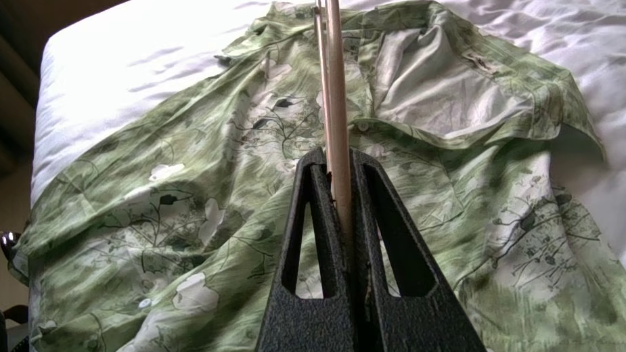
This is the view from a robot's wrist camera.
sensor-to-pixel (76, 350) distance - 39 cm
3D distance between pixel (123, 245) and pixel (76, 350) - 11 cm
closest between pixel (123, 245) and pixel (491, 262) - pixel (491, 262)
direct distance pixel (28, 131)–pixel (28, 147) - 6 cm
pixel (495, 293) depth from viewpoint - 37 cm
